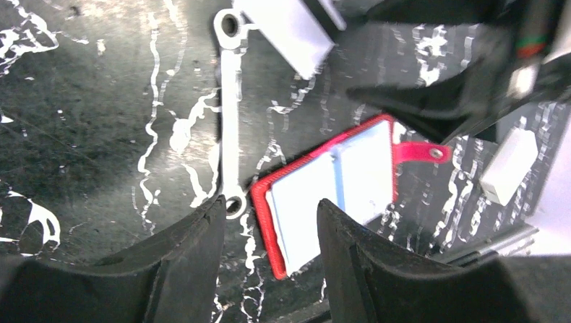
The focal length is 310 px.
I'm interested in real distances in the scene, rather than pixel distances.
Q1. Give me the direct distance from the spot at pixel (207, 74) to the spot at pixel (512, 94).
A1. I get 16.2 cm.

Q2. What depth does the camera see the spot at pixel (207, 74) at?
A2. Its depth is about 19.3 cm.

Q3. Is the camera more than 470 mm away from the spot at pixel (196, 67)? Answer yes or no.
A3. No.

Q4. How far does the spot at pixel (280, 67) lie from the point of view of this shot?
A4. Roughly 22.2 cm.

